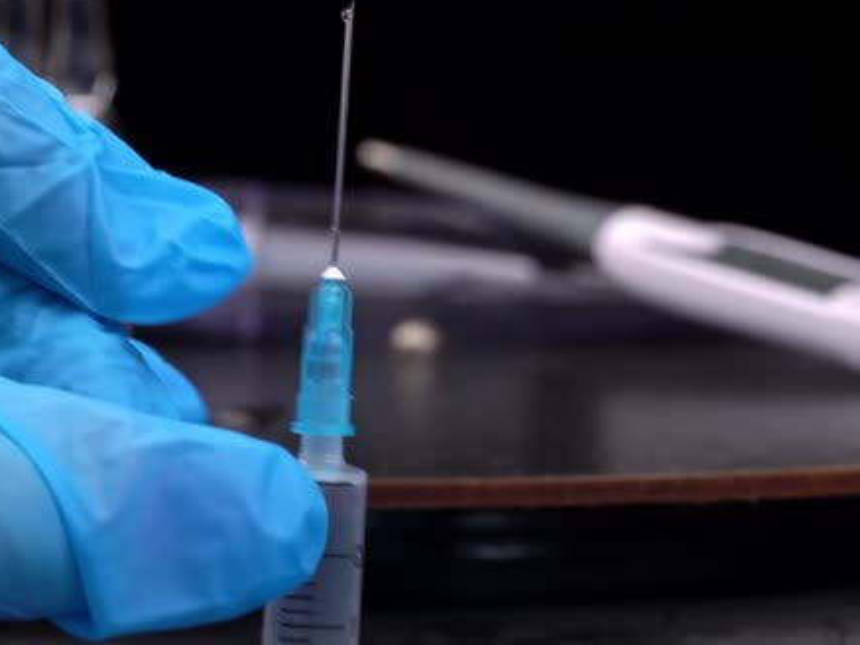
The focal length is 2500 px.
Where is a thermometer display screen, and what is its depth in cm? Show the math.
Pixel: (778, 268)
Edge pixels: (711, 254), (849, 282)
Size in the image = √((849 − 711)² + (282 − 254)²) = 141 px
Real size ≈ 2.3 cm
Depth = focal length × real size ÷ size in the image = 2500 × 2.3 ÷ 141 = 40.8 cm
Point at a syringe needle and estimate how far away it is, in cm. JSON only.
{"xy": [341, 134], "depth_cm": 23.6}
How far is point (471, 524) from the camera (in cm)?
31.7
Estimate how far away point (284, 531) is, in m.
0.227
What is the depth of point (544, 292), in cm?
49.6
